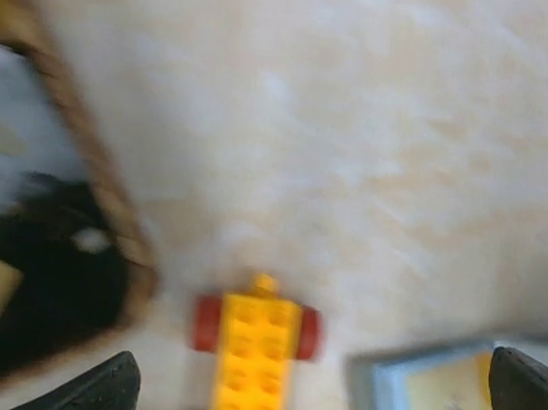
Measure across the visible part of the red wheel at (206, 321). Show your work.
Actual size ≈ 2.6 cm
Endpoints: (203, 351), (209, 296)
Apparent size = √((209 − 203)² + (351 − 296)²) = 55 px
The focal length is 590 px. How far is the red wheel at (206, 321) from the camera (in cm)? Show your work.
Distance = focal length × actual size / apparent size = 590 × 2.6 / 55 = 27.9 cm
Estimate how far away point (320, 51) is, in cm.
29.2
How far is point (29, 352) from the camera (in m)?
0.268
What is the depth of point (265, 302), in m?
0.269
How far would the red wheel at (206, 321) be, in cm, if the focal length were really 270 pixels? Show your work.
Distance = focal length × actual size / apparent size = 270 × 2.6 / 55 = 12.8 cm
